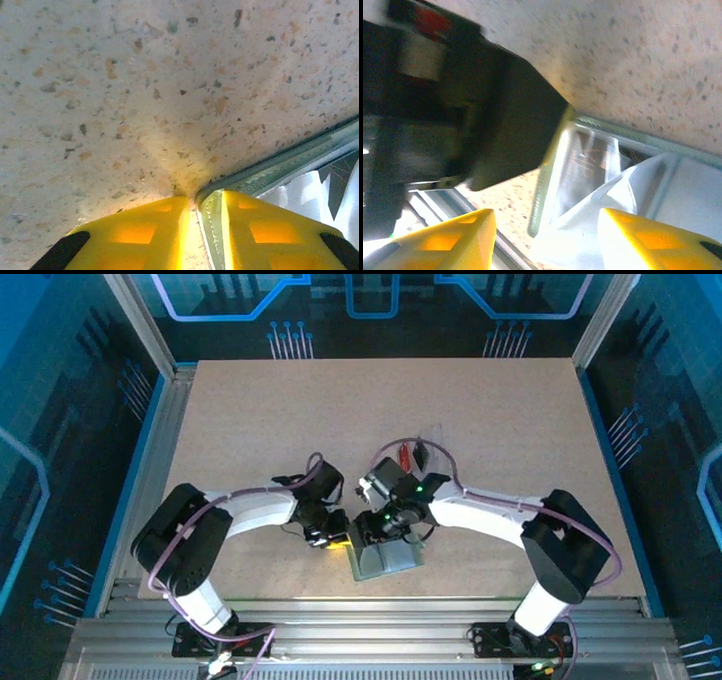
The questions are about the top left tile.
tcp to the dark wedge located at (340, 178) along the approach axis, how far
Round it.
2 cm
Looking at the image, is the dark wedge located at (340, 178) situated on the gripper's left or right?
Right
